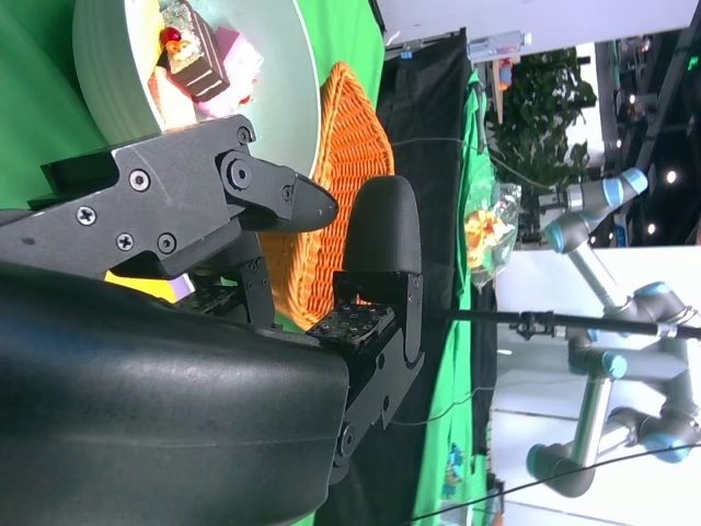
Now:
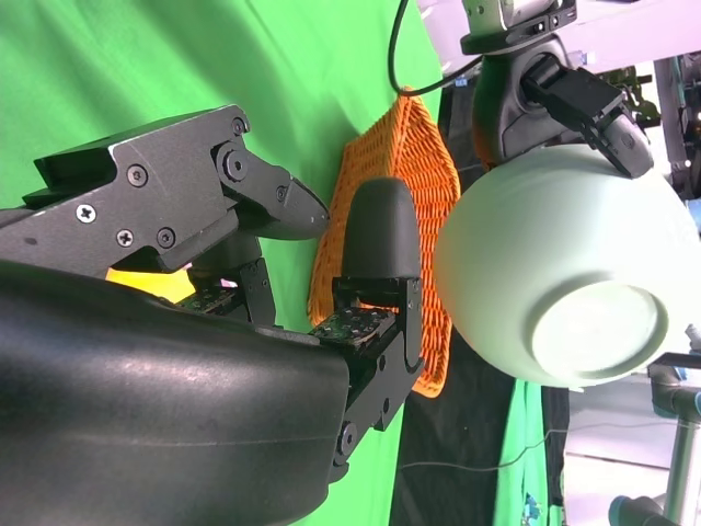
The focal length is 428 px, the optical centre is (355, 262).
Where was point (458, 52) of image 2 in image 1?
[408, 21]
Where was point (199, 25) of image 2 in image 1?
out of view
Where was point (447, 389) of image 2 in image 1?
hidden
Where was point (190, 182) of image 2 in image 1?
moved
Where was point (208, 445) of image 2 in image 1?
on the gripper
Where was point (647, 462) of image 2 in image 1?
[561, 415]
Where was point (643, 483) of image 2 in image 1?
[556, 432]
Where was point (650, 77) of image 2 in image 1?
[588, 58]
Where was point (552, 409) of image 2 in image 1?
[480, 369]
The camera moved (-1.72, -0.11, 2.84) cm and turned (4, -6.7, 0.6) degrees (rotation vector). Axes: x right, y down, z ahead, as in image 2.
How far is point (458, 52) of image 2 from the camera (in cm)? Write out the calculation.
Same point in image 1: (408, 21)
Lens distortion: small
Corrected for the turn = (408, 21) rotated by (-4, 6.7, -0.6) degrees = (455, 54)
Shift in x = 455 - 458 = -3 px, too small to triangulate
Estimated depth ≈ 271.6 cm
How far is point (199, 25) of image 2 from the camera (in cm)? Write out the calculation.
Same point in image 1: out of view, so can't triangulate
Estimated depth ≈ 29.7 cm
